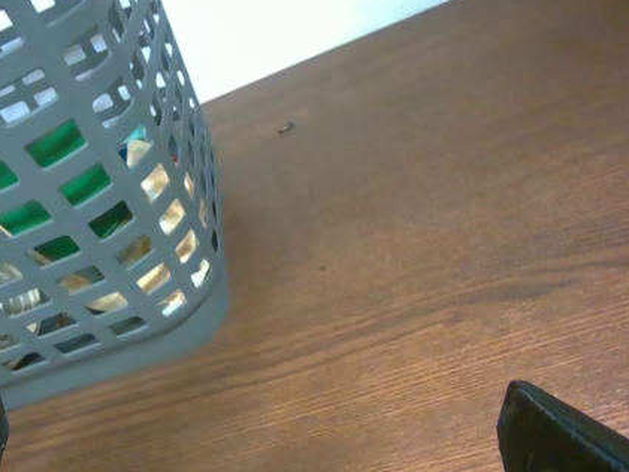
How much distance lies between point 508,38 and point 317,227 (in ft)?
0.925

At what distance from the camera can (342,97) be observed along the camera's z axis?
0.495 metres

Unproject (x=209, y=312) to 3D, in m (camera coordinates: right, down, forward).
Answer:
(-0.068, 0.050, 0.308)

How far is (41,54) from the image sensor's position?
0.166 m

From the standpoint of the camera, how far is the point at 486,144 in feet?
1.235

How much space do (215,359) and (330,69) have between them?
372 mm

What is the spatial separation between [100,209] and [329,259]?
6.54 inches

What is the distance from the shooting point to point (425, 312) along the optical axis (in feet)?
0.938

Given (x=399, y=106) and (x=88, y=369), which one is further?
(x=399, y=106)

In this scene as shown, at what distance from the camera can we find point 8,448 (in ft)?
0.967

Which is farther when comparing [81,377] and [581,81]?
[581,81]

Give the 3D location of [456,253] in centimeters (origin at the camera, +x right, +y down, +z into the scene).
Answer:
(8.6, 1.0, 31.0)

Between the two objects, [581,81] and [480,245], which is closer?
[480,245]

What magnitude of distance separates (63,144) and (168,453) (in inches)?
6.95

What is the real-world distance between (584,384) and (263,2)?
48.6 centimetres

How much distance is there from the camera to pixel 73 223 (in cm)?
21.1

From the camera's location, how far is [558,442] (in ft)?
0.270

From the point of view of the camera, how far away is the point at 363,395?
0.851 ft

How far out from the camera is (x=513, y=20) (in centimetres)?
50.5

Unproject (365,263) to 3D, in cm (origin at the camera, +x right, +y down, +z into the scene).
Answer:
(3.2, 1.8, 32.5)

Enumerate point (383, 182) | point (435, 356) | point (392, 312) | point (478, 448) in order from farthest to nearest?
point (383, 182) > point (392, 312) > point (435, 356) > point (478, 448)

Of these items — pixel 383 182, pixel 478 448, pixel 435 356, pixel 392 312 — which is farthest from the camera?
pixel 383 182

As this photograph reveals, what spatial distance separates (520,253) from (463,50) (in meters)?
0.274
